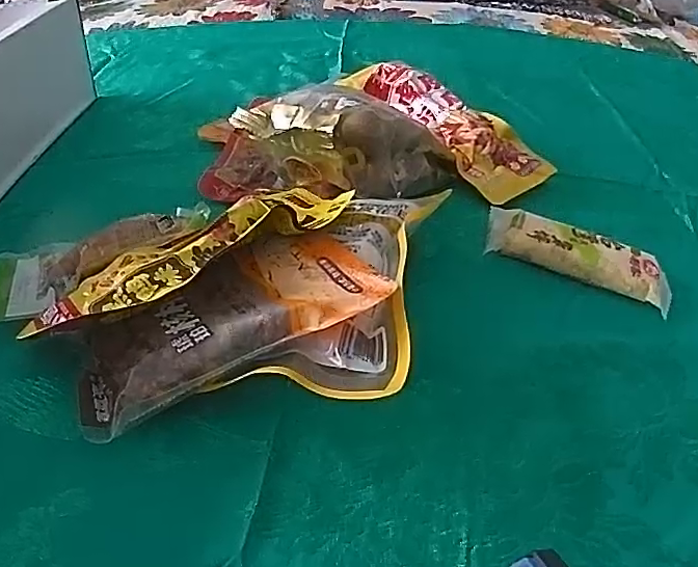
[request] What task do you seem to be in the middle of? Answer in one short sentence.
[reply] I seem to be picking up or sorting packaged snacks, though the photo alone doesn't make the task certain.
[request] Guess how far the green cloth at (x=326, y=539) is from the lens. Use centimeters. Answer in a sentence.
[reply] Its depth is about 20.2 cm.
[request] Quick one: depth of the surface at (x=451, y=495) (centimeters)? Tell me briefly.
[reply] 21.8 cm, roughly.
[request] i need the depth for the surface at (x=273, y=485)
Use centimeters. Answer in a sentence.
[reply] It's roughly 21.8 cm from the lens.
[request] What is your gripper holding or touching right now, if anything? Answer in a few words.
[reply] Nothing that I can see.
[request] Depth reading at the surface at (x=465, y=271) (centimeters)? Tell me briefly.
[reply] Somewhere near 31.9 cm.
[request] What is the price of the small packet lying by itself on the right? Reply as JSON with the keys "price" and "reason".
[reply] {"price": null, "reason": "I can't tell the price from this photo; no price is readable on the packet."}
